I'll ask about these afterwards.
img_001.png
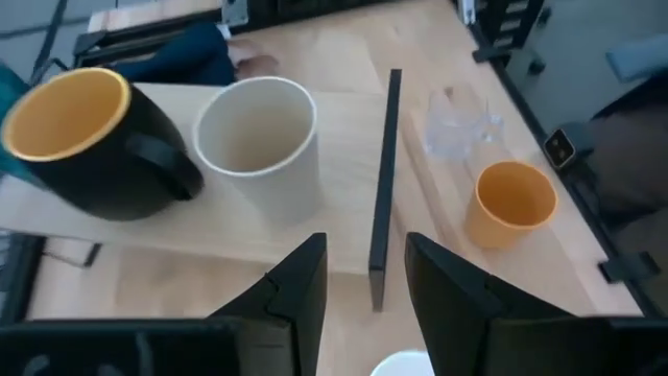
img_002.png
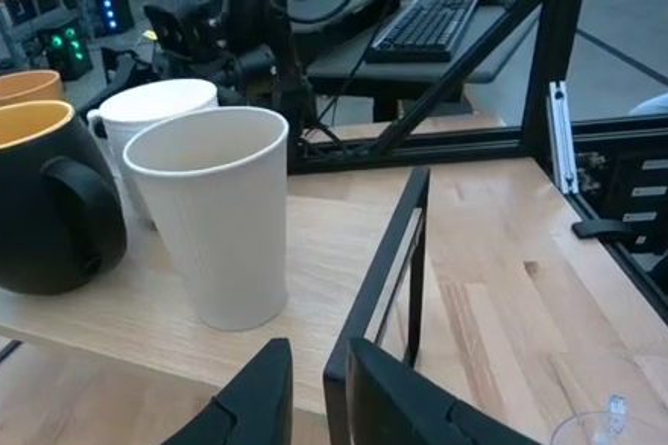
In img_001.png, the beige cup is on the right.
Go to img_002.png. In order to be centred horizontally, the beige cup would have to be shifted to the right.
